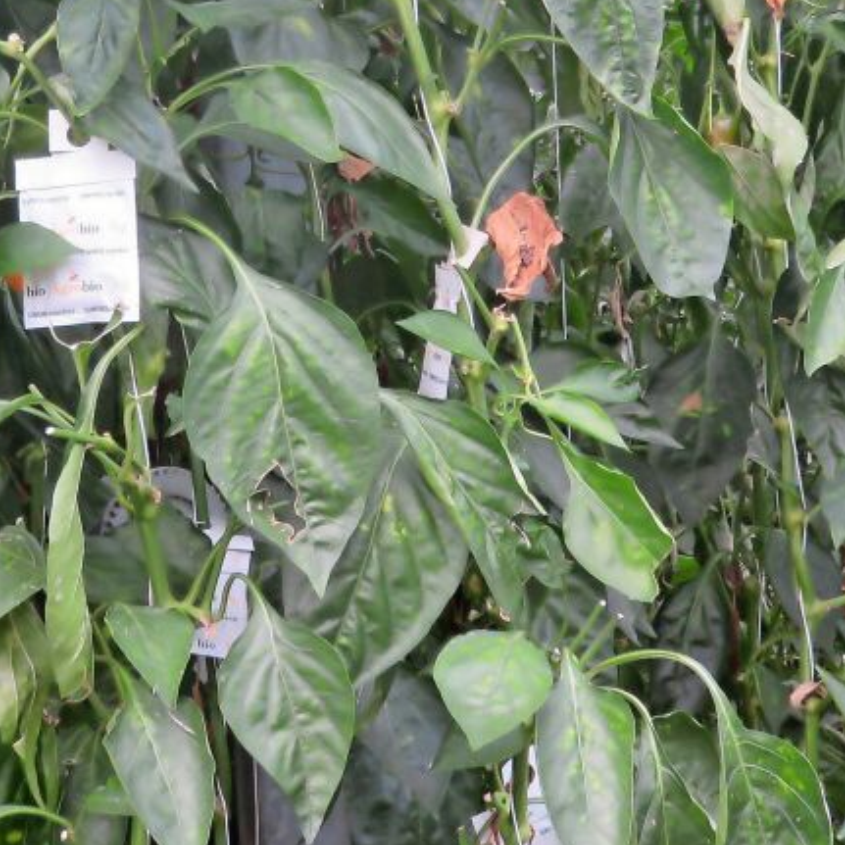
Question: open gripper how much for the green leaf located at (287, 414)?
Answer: Roughly 0.09 m.

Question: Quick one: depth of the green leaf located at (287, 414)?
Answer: Roughly 1.37 m.

